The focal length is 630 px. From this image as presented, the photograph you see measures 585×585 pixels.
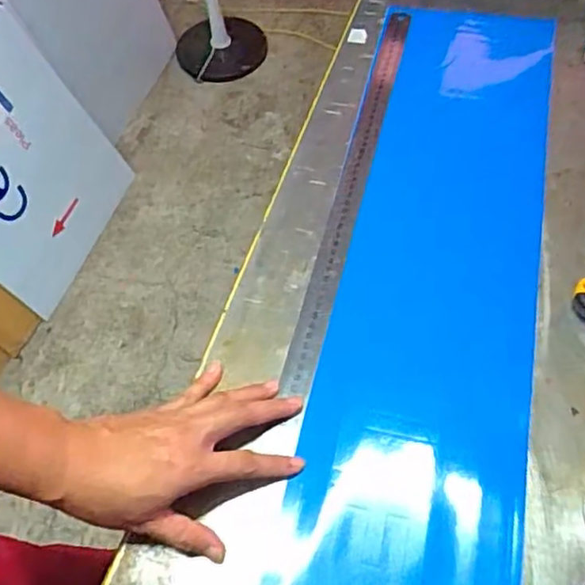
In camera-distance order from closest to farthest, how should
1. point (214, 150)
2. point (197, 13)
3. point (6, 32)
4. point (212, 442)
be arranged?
point (212, 442) → point (6, 32) → point (214, 150) → point (197, 13)

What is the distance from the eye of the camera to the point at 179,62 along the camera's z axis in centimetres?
179.5

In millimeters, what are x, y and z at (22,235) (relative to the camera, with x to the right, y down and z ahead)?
(-584, -124, 1369)

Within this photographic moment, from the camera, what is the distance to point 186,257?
1.50 m

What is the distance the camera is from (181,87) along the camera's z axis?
175.2cm

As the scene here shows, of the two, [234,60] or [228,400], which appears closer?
[228,400]

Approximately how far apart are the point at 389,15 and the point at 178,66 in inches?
46.39

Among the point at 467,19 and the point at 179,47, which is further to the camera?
the point at 179,47

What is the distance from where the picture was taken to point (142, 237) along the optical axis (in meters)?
1.54

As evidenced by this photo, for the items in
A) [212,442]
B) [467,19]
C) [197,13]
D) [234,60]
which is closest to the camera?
[212,442]

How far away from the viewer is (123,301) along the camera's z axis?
57.54 inches

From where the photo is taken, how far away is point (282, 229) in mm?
613

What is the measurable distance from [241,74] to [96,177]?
1.873 feet

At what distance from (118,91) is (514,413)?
5.935 ft

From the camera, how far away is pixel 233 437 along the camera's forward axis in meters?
0.48

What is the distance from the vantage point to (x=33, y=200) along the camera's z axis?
1399 mm

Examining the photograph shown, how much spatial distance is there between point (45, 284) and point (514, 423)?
1165 millimetres

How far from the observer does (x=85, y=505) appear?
16.51 inches

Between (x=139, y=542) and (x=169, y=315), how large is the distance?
98.2cm

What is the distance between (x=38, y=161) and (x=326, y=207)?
1011mm

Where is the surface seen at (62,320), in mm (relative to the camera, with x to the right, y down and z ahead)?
(-522, 62, 1447)

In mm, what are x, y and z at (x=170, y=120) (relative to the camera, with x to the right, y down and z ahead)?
(-330, -466, 1696)
